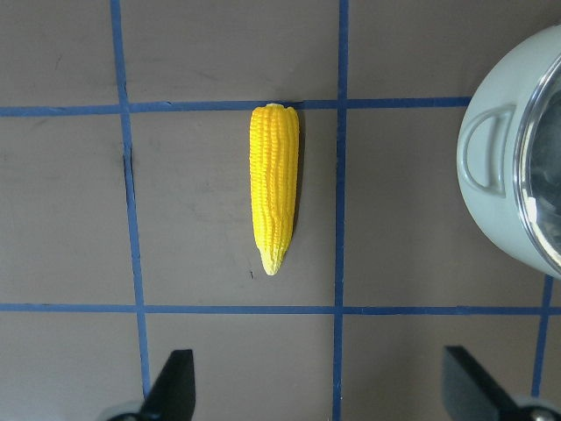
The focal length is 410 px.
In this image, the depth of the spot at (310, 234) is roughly 46.8 centimetres.
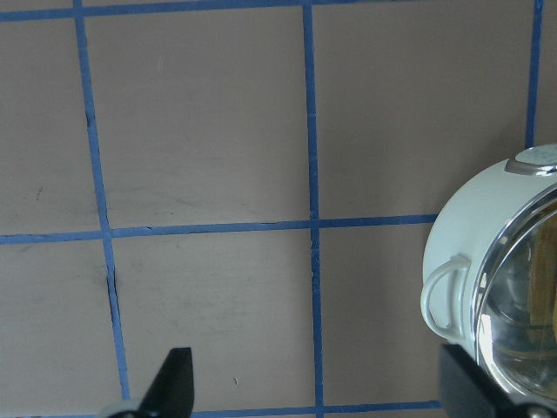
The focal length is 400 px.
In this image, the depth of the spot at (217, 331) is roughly 48.5 centimetres.
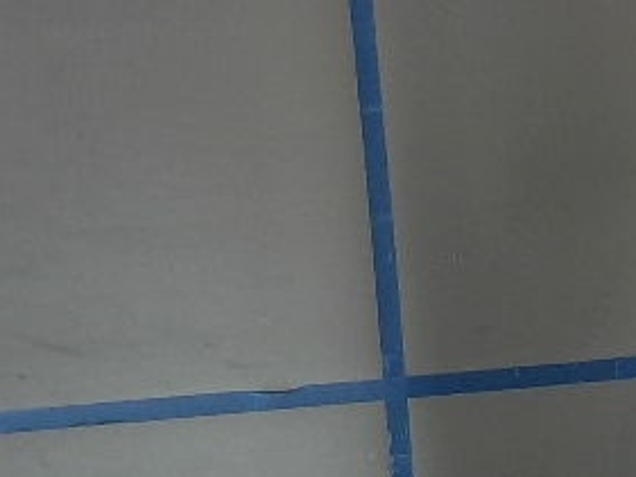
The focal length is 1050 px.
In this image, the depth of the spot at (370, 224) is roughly 45.1 centimetres.
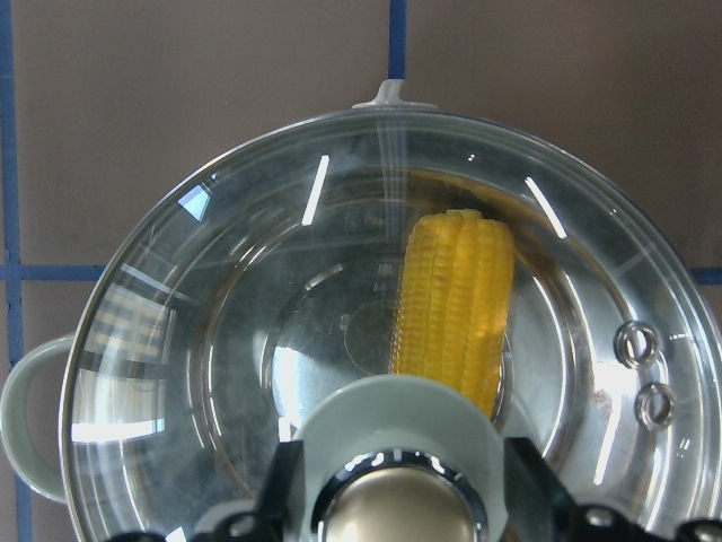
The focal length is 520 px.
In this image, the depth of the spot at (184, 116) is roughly 31.6 centimetres.
